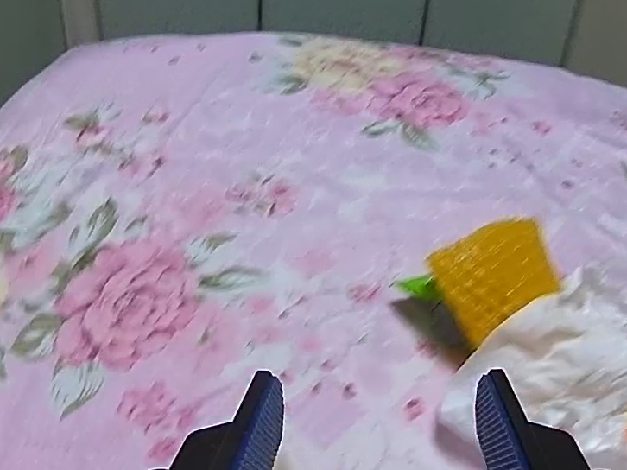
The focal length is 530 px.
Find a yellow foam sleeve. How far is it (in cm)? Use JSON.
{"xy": [497, 269], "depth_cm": 21.7}
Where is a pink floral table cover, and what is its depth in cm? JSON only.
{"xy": [171, 218], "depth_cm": 28.2}
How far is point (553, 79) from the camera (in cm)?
47.8
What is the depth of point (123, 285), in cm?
24.5
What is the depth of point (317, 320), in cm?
24.6
